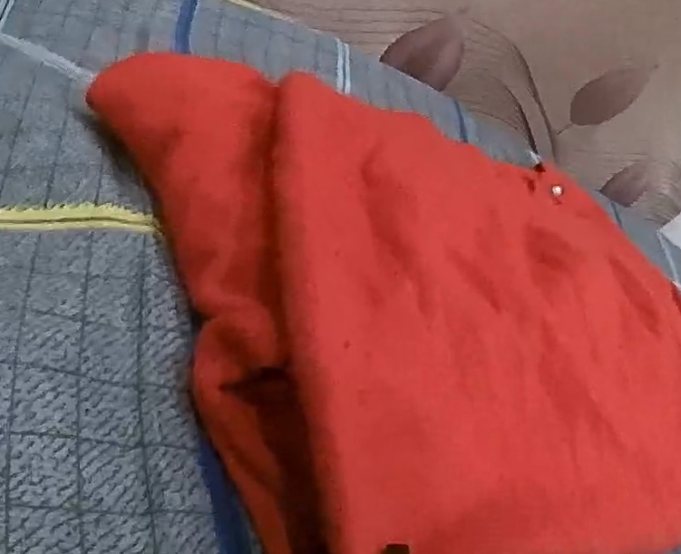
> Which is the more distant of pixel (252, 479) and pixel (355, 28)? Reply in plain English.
Pixel (355, 28).
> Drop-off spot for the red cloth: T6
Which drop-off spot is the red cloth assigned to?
The red cloth is assigned to drop-off spot T6.
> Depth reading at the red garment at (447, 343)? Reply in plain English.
0.187 m or so.
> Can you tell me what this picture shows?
A folded or bunched piece of red fabric rests on a grey checked cloth with blue, white and yellow lines, with a brownish leaf-patterned surface behind it.
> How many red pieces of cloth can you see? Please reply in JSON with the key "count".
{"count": 1}
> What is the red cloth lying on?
The red cloth is lying on a grey fabric with a checked pattern.
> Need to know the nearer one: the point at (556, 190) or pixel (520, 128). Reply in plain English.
The point at (556, 190) is nearer the lens.
